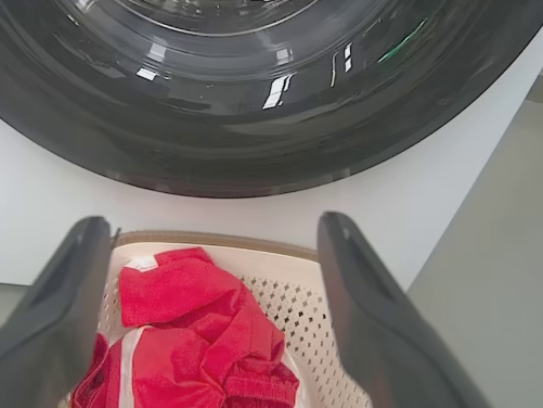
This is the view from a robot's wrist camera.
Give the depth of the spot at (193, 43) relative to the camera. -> 42.6 centimeters.
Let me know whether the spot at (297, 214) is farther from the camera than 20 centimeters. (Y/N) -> Y.
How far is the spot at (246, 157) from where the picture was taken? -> 42.8 centimeters.
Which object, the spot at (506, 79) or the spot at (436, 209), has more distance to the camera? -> The spot at (436, 209).
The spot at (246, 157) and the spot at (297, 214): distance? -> 12.9 centimeters.
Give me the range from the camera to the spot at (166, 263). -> 52.2 centimeters.
